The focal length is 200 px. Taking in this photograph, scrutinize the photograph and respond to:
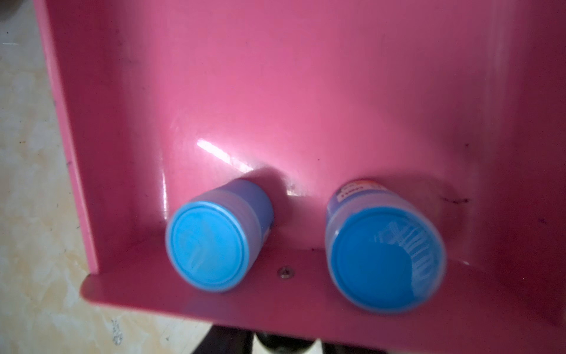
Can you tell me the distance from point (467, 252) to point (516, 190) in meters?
0.029

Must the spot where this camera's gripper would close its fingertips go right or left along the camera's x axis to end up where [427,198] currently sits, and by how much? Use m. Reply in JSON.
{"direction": "right", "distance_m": 0.062}

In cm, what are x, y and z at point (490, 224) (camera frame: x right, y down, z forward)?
(8.2, 1.9, 7.9)

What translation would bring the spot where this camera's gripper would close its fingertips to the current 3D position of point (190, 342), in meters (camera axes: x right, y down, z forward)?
(-0.063, 0.054, 0.037)

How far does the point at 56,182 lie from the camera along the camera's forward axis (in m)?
0.173

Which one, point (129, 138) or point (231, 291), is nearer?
point (231, 291)

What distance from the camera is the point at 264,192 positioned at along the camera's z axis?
0.317ft

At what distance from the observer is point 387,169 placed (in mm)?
88

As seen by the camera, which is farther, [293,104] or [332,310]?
[293,104]

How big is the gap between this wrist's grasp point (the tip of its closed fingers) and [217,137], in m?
0.074

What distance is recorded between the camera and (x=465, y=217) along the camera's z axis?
8.6 centimetres

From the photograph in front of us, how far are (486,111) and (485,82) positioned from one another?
10mm

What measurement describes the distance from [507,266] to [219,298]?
0.105m

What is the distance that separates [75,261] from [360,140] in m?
0.227

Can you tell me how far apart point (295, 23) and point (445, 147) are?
0.262 feet

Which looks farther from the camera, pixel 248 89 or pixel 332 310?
pixel 248 89

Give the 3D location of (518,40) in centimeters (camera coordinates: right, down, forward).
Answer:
(8.4, -4.5, 7.1)

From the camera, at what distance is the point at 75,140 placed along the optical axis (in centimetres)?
7.6

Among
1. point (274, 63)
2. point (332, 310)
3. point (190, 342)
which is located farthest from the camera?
point (190, 342)

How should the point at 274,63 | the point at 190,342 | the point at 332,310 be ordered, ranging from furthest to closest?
the point at 190,342, the point at 274,63, the point at 332,310

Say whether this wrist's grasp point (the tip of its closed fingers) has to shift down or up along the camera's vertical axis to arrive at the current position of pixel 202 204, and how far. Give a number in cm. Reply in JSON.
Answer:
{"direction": "up", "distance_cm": 4.1}

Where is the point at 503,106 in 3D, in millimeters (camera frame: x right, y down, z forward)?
(83, -24, 75)

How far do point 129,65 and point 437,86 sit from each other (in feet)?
0.442

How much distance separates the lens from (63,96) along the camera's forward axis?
0.073 m

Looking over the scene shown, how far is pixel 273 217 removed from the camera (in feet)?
0.316

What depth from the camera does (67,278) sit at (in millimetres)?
157

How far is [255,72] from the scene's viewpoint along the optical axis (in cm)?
8.9
